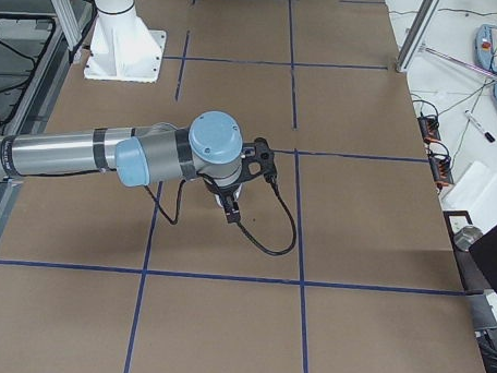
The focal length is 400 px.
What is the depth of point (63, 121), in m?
1.307
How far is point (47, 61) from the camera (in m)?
2.550
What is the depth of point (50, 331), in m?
0.942
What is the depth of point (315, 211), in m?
1.123
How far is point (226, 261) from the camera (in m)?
1.038
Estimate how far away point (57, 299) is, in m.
0.984
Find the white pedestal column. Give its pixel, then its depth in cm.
(121, 47), 137.0 cm
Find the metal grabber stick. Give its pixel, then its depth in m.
(453, 60), 1.631 m
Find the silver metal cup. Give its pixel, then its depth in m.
(467, 236), 1.099 m
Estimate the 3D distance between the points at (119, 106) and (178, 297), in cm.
67.5
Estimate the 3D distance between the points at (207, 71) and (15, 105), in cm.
142.6
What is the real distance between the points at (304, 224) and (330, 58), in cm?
70.6
